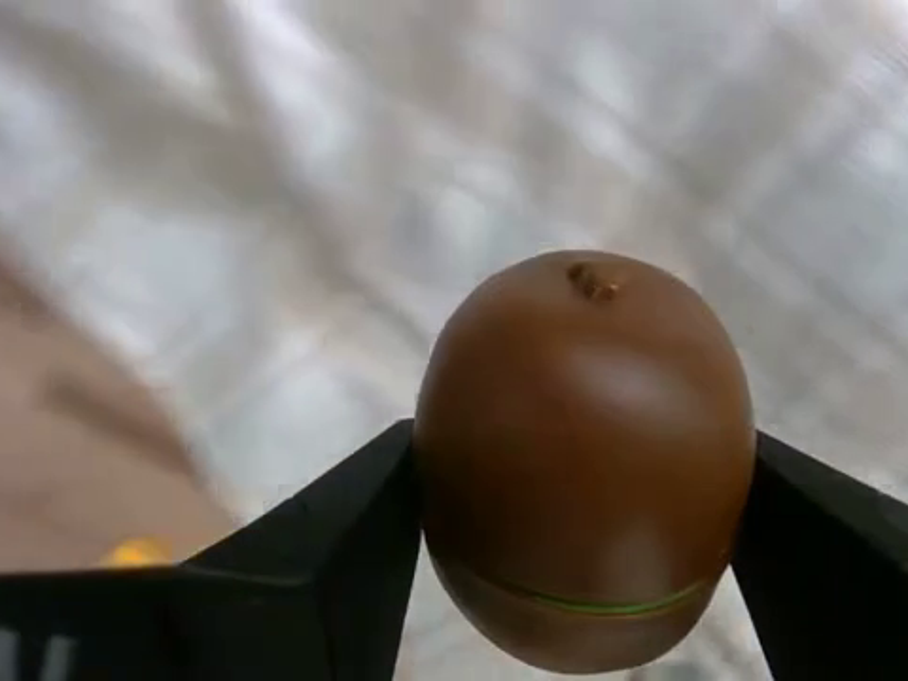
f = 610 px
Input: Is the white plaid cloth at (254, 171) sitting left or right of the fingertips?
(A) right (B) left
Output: (B)
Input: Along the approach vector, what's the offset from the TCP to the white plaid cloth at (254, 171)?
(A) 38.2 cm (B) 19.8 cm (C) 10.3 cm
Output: (C)
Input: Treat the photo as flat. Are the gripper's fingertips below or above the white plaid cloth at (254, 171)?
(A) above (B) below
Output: (B)
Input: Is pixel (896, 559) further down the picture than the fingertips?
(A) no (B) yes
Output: (B)
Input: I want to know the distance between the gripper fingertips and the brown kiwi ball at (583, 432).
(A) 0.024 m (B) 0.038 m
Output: (B)
